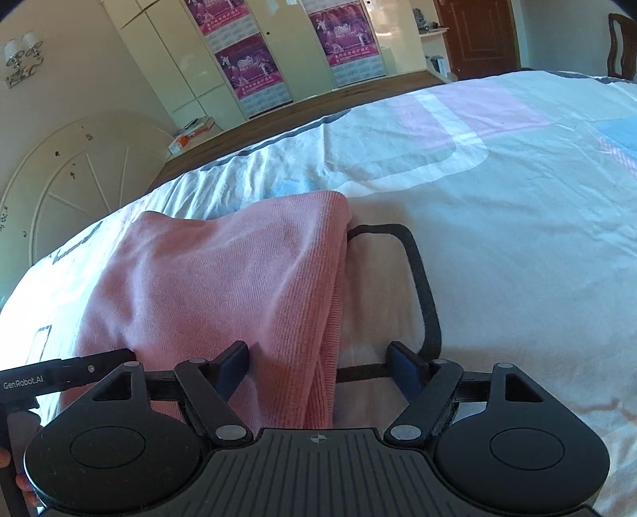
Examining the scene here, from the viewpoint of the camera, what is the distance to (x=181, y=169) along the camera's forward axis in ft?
5.358

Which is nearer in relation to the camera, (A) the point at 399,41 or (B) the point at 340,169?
(B) the point at 340,169

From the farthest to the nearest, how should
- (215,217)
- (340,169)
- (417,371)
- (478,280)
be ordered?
(215,217) → (340,169) → (478,280) → (417,371)

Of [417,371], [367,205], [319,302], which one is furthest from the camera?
[367,205]

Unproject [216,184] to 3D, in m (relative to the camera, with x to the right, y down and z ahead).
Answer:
(-0.133, -0.119, 0.360)

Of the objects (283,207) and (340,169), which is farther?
(340,169)

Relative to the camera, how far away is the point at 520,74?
28.0 cm

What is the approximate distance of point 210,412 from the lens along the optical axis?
2.51 inches

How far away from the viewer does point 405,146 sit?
0.261 metres

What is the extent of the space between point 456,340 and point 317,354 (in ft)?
0.246

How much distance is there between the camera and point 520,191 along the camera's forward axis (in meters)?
0.177

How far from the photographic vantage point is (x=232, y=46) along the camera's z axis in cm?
165.1

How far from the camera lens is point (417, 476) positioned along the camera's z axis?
0.044 m

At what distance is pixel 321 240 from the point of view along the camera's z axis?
153 millimetres

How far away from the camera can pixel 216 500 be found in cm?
3.7

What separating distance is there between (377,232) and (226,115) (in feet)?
7.930

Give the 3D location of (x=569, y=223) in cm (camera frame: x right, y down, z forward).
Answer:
(16.8, -3.5, 14.5)

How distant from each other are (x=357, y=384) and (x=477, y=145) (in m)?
0.228

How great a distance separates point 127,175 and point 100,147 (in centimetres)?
27.2

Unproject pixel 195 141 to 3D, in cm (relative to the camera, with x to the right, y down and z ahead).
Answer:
(-94.8, -103.3, 198.4)

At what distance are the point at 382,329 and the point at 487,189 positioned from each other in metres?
0.133

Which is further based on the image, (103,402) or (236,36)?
(236,36)

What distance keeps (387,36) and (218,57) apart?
127.0 cm
